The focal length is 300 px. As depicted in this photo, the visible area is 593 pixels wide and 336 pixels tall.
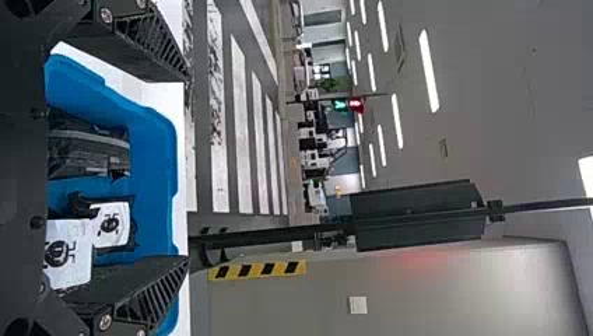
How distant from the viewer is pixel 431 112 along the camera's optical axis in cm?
467.9

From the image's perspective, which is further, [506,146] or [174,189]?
[506,146]

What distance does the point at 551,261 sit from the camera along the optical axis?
2132 millimetres

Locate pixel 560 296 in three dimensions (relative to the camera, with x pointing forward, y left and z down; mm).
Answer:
(2100, -1802, 902)

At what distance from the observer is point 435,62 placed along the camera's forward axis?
4.352 meters

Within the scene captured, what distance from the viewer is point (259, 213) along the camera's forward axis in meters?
4.301

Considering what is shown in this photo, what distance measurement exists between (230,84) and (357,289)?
8.415 ft

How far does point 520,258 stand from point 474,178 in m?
1.535

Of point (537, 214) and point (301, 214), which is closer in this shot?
point (537, 214)

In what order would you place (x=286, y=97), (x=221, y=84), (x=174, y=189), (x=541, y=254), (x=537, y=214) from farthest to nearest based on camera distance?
(x=286, y=97)
(x=221, y=84)
(x=537, y=214)
(x=541, y=254)
(x=174, y=189)

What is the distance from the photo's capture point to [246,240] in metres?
1.729

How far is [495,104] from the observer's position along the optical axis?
2.976 metres

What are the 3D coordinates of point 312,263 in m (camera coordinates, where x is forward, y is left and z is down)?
(2.377, -0.088, 0.762)

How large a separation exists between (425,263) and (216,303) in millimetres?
1664

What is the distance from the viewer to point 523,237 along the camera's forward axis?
2619 millimetres

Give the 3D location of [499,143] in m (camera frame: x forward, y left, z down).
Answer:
(2.961, -1.951, -0.227)

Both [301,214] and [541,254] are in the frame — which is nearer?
[541,254]

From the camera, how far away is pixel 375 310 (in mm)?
2258

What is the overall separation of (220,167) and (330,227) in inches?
65.08

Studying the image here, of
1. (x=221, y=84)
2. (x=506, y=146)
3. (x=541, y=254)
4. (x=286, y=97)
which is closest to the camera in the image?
(x=541, y=254)

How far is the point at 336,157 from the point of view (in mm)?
10026

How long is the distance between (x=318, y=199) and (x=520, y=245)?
7.603 metres

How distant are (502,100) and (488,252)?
1514 millimetres
